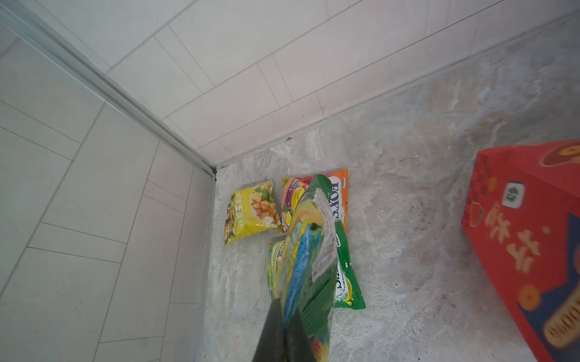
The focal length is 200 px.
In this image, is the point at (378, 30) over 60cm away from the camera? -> Nope.
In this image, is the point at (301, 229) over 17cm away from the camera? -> Nope.
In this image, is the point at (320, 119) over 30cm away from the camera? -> Yep.
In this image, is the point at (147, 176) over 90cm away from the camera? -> Nope.
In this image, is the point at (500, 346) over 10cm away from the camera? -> Yep.
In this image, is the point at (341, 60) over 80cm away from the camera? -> Nope.
